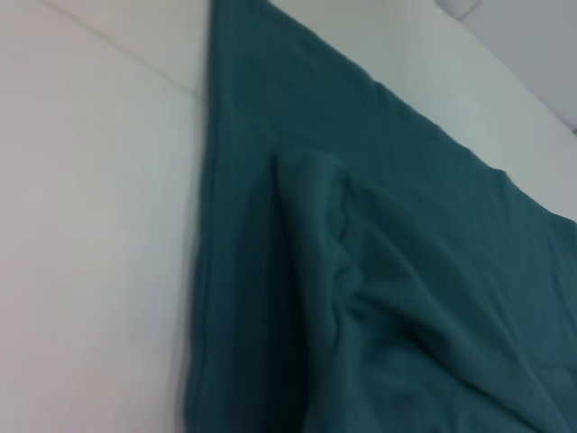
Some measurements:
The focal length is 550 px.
farther object (the spot at pixel x=321, y=357 | the spot at pixel x=254, y=91): The spot at pixel x=254, y=91
Euclidean distance the spot at pixel x=90, y=14 to the spot at pixel x=387, y=205: 230 mm
the spot at pixel x=138, y=246 / the spot at pixel x=69, y=329 distance: 50 mm
which nearer the spot at pixel x=387, y=205 or the spot at pixel x=275, y=262: The spot at pixel x=275, y=262
lens-to-spot at pixel x=138, y=246 distance: 233 mm
